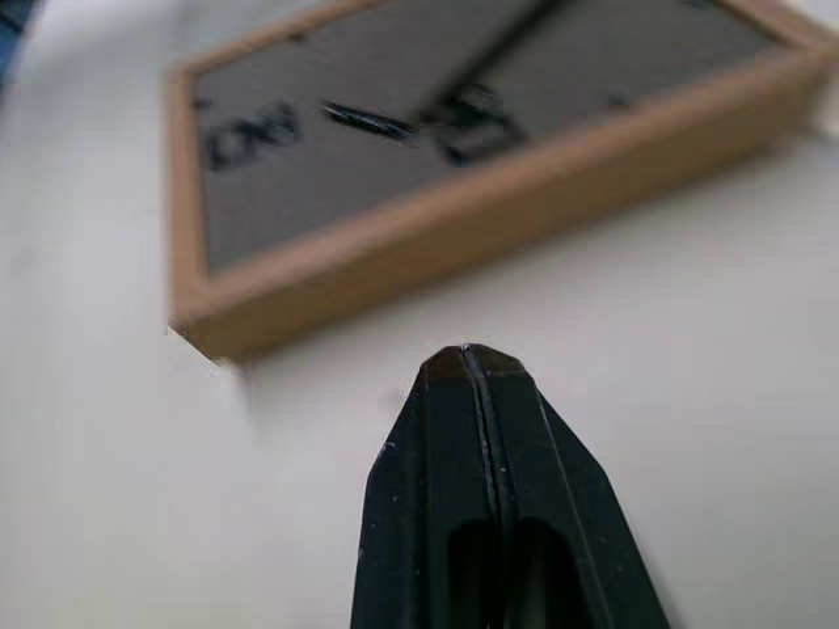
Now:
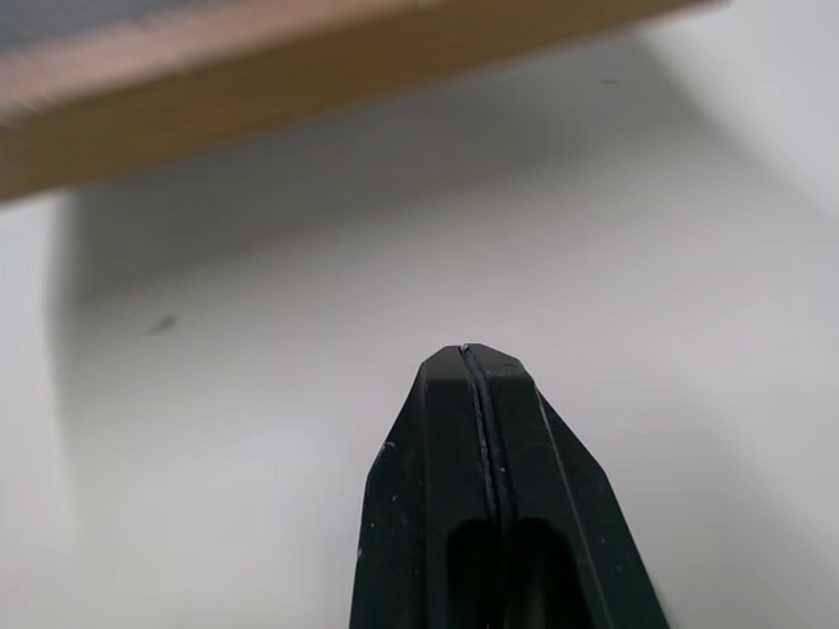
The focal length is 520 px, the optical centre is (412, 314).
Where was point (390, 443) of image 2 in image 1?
on the gripper
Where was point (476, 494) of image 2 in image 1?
on the gripper
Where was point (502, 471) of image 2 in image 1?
on the gripper
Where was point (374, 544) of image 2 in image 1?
on the gripper
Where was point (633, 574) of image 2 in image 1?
on the gripper
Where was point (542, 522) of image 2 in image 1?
on the gripper
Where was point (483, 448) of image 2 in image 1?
on the gripper
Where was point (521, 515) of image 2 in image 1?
on the gripper
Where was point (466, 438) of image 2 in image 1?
on the gripper
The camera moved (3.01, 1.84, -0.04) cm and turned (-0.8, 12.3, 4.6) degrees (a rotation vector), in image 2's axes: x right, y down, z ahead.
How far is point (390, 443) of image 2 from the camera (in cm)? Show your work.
Match in image 1: it moves with the camera, so can't triangulate
Estimated depth ≈ 7.1 cm
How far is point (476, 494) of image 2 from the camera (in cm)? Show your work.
Match in image 1: it moves with the camera, so can't triangulate
Estimated depth ≈ 6.0 cm
